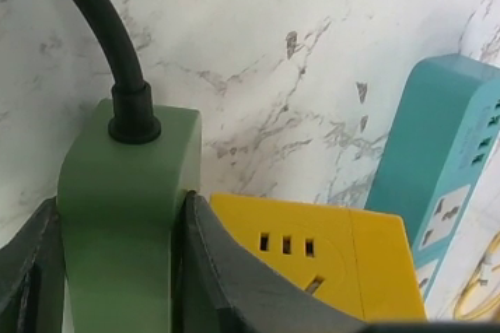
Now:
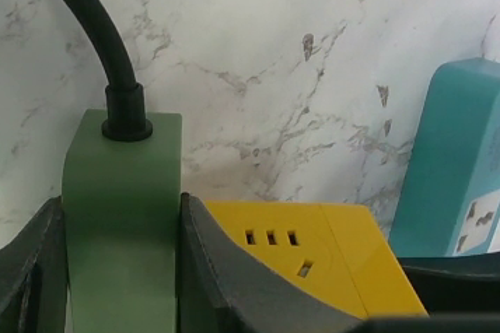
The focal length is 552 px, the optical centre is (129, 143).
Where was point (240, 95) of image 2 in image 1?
[220, 95]
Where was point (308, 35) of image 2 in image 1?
[292, 33]
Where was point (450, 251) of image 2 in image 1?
[416, 244]
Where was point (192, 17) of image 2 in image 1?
[175, 15]
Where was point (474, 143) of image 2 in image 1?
[447, 142]
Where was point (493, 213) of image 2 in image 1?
[459, 207]
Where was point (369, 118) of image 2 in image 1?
[346, 114]
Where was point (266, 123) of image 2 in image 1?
[245, 122]
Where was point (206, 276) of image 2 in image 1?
on the gripper
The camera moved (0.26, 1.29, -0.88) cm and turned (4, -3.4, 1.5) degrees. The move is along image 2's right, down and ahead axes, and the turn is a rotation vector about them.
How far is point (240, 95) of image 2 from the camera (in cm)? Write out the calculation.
In image 1: (220, 95)
Lens distortion: small
Without the rotation = (220, 95) rotated by (-4, 3.4, -1.5) degrees = (253, 131)
Shift in y = 131 - 95 = 36 px
Pixels from centre = 131 - 143 = -12 px
Depth = (focal length * move down - pixels from centre * move ahead) / shift = (552 * 1.29 - (-12) * (-0.88)) / 36 = (712.08 - 10.56) / 36 = 701.52 / 36 = 19.5 cm
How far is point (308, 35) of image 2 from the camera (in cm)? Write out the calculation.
In image 1: (292, 33)
Lens distortion: small
Without the rotation = (292, 33) rotated by (-4, 3.4, -1.5) degrees = (324, 66)
Shift in y = 66 - 35 = 31 px
Pixels from centre = 66 - 143 = -77 px
Depth = (focal length * move down - pixels from centre * move ahead) / shift = (552 * 1.29 - (-77) * (-0.88)) / 31 = (712.08 - 67.76) / 31 = 644.32 / 31 = 20.8 cm
